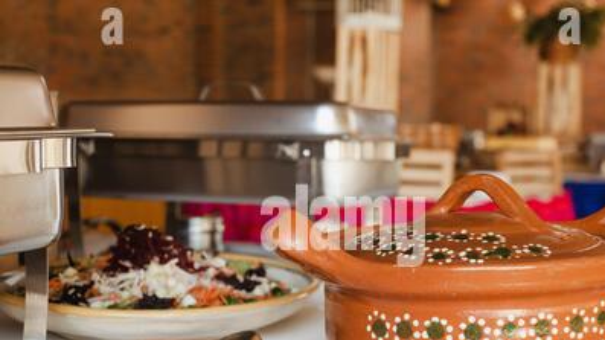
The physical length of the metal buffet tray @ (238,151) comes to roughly 0.52 metres.
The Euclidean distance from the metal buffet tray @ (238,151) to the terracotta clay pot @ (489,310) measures 0.95 metres.
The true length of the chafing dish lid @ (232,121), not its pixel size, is 0.50 metres.
